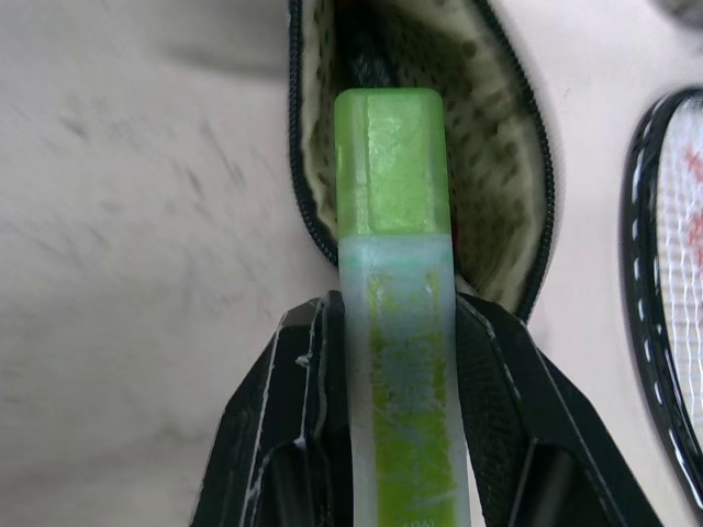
[request] What's the distance to the highlighter @ <391, 331> from the camera position? No need to be exact. Tell me briefly.
[reply] About 88 mm.
[request] What's the distance to the surface at <424, 230> from the camera position? No need to be exact. Tell me briefly.
[reply] About 90 mm.
[request] What's the distance to the surface at <113, 27> from the camera position? No need to be exact. Tell me briefly.
[reply] About 159 mm.
[request] What's the distance to the surface at <159, 307> from the camera position? No need to be exact. Tell me briefly.
[reply] About 151 mm.
[request] What's the distance to the surface at <247, 383> from the camera position? No need to be exact. Tell me briefly.
[reply] About 68 mm.
[request] What's the distance to the surface at <379, 403> from the camera position? No need to be exact. Tell me briefly.
[reply] About 87 mm.
